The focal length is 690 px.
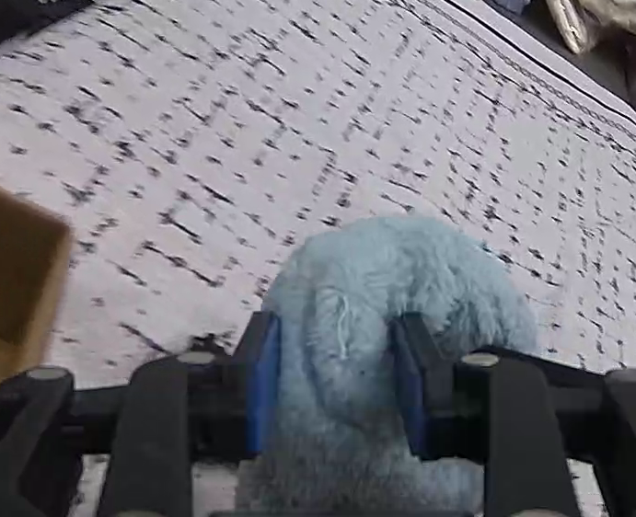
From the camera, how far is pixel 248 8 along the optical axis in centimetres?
49.2

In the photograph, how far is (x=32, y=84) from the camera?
0.354m

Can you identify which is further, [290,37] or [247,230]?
[290,37]

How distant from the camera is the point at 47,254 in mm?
219

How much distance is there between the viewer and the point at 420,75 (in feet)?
1.833

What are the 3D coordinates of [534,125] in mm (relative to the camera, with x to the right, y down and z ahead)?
(198, -119, 599)

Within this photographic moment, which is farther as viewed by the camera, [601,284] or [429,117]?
[429,117]

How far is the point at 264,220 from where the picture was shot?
1.265 feet

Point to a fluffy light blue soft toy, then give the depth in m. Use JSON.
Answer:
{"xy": [386, 289], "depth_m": 0.156}

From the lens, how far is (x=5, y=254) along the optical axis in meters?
0.222

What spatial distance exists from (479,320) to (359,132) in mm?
326

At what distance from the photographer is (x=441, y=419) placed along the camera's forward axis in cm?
10.6

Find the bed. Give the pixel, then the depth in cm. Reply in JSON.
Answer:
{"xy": [349, 67], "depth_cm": 51.9}

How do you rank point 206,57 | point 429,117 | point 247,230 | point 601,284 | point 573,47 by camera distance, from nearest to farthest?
1. point 247,230
2. point 206,57
3. point 601,284
4. point 429,117
5. point 573,47

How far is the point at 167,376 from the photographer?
3.98 inches

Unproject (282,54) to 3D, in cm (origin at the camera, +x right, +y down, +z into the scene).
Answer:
(-2.7, -14.7, 48.1)

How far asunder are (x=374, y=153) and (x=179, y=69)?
14.2cm

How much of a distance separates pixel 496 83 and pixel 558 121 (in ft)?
0.234

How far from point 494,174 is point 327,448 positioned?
16.33 inches
